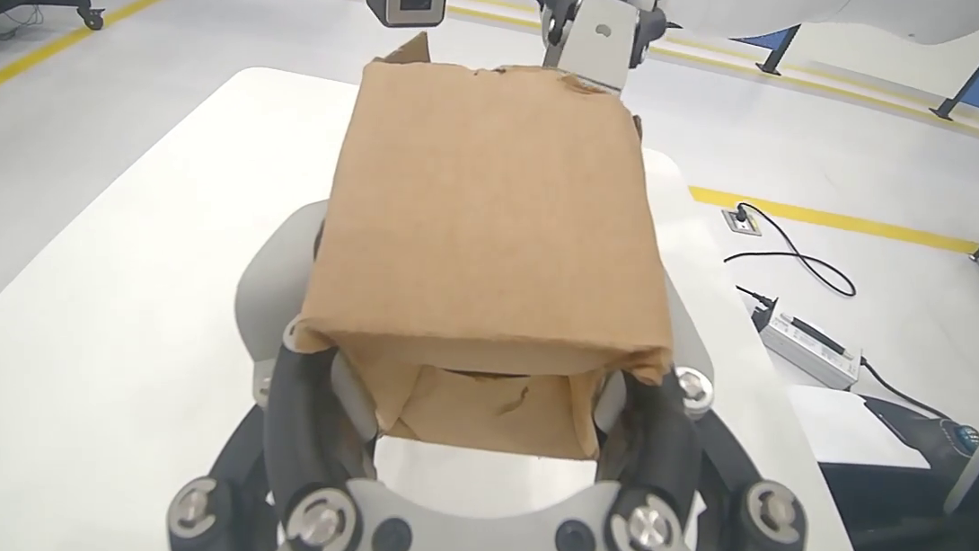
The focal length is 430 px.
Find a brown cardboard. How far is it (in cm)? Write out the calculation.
Position in the image: (490, 241)
Edge pixels: (326, 215), (666, 298)
Apparent size = sqrt((666 - 326)^2 + (298 - 215)^2) = 350 px
Physical size ≈ 7.2 cm
Depth = focal length * physical size / apparent size = 430 * 7.2 / 350 = 8.8 cm
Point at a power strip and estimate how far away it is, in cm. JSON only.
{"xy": [789, 337], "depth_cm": 111.6}
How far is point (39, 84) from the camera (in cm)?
148.0
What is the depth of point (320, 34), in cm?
214.9
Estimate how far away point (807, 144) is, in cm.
217.1
